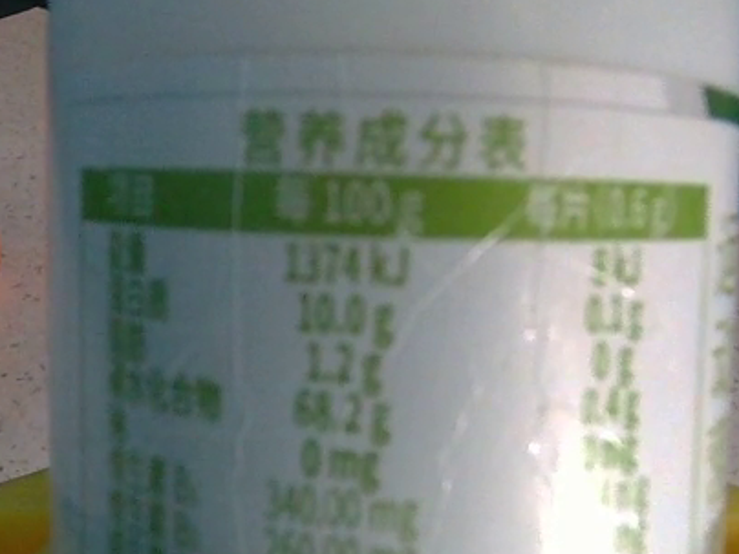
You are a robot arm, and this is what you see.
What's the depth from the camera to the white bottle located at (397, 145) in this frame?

About 45mm.

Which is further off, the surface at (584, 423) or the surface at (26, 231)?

The surface at (26, 231).

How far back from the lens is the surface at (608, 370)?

About 49mm.

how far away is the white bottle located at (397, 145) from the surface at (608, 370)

About 21mm.

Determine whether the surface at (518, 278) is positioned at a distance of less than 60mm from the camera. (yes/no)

Yes.

